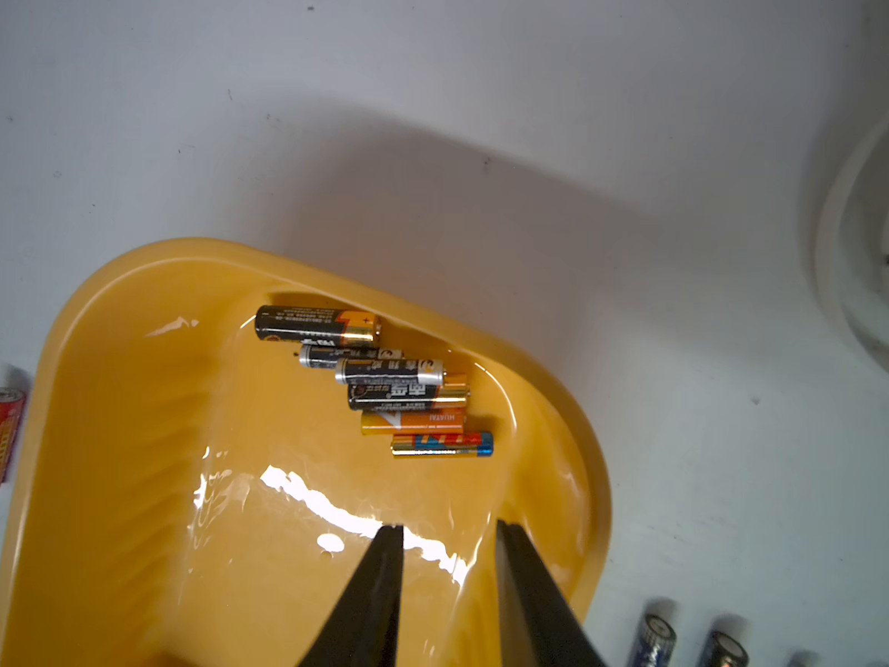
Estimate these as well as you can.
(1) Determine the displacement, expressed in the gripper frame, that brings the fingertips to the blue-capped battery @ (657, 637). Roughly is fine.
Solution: 4 in right, then 4 in down, then 1 in forward
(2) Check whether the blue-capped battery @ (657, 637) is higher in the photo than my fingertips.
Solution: no
